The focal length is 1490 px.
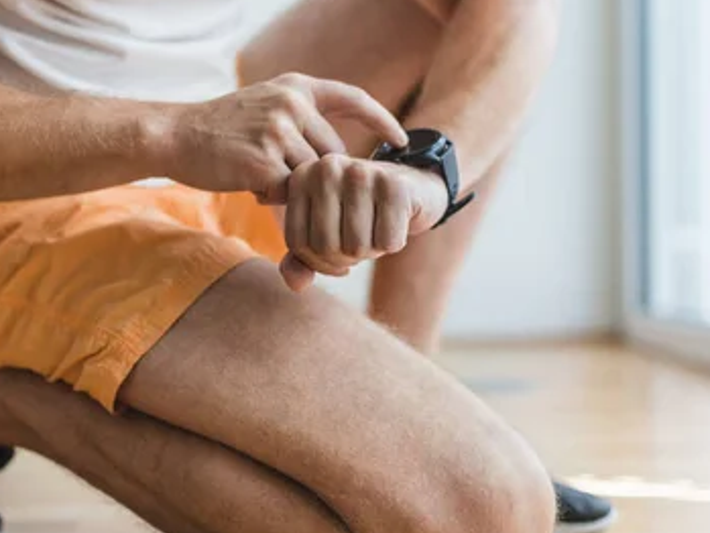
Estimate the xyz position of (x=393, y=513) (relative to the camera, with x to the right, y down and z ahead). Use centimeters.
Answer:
(3, 18, 111)

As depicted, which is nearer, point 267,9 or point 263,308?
point 263,308

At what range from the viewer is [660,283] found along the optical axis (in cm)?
390

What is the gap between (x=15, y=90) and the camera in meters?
1.11

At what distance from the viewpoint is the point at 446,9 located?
4.91 feet

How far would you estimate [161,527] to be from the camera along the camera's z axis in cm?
119

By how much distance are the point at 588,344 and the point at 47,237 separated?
2.87 metres

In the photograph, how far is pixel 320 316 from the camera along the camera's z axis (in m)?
1.19

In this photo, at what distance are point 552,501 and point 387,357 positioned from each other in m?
0.17

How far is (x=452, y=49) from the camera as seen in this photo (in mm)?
1422

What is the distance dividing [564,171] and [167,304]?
9.91 ft

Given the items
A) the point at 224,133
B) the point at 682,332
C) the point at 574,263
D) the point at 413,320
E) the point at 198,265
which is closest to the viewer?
the point at 224,133

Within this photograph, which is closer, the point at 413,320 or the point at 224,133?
the point at 224,133

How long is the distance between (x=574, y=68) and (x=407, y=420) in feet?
9.99

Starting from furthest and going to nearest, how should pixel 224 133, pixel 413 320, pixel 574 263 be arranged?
1. pixel 574 263
2. pixel 413 320
3. pixel 224 133

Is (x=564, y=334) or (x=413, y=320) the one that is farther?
(x=564, y=334)

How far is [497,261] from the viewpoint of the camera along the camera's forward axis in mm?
4092

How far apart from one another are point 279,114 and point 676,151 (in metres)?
2.93

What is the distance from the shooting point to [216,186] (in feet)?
3.41

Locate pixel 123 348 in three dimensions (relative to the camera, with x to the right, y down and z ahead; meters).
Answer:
(-0.18, 0.06, 1.15)

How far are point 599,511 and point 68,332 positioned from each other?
587mm

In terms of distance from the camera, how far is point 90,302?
1.18 metres

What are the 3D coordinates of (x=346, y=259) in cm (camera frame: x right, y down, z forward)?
(-1, 0, 103)
